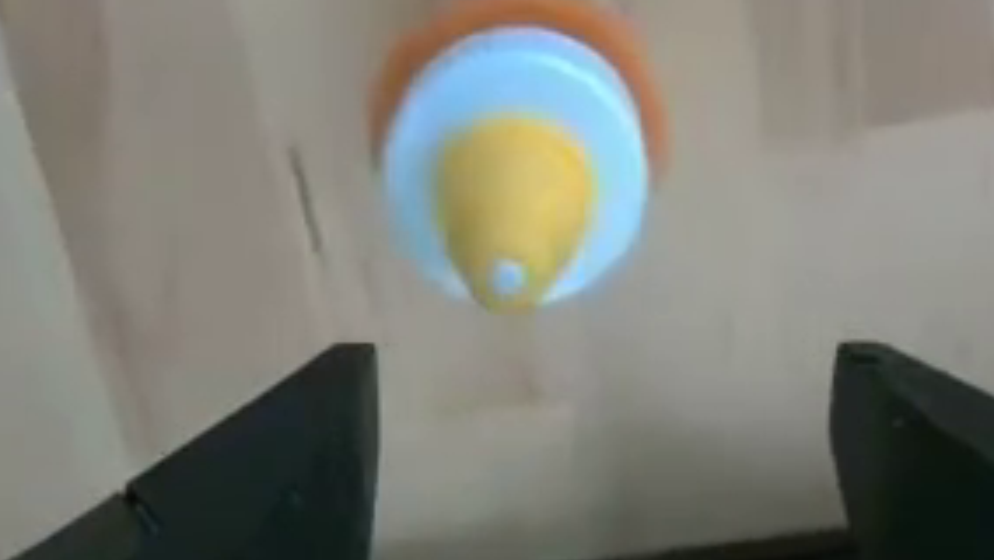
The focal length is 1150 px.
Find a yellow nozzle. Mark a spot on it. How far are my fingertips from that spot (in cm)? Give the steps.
Where the fingertips would meet: pixel (636, 407), depth ≈ 10.9 cm
Yellow nozzle: pixel (516, 183), depth ≈ 14.1 cm
Forward = object depth − fingertip depth = 14.1 − 10.9 = 3.2 cm
Right of the fingertips ≈ -1.2 cm
Down from the fingertips ≈ -2.2 cm
Straight-line distance = √(forward² + right² + down²) = √(3.2² + (-1.2)² + (-2.2)²) = 4.1 cm
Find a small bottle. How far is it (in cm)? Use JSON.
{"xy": [516, 99], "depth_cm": 14.5}
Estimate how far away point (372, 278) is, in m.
0.218
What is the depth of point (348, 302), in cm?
22.0
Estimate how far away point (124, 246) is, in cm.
21.6
